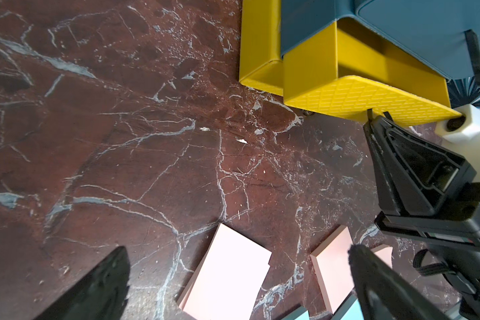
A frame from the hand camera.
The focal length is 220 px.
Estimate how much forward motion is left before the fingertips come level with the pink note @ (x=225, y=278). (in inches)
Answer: The forward distance from the fingertips along the approach axis to the pink note @ (x=225, y=278) is 3.1 in.
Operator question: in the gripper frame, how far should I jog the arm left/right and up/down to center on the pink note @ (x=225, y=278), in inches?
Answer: Aligning the claw with the pink note @ (x=225, y=278) in gripper coordinates takes 0.6 in left and 5.7 in down.
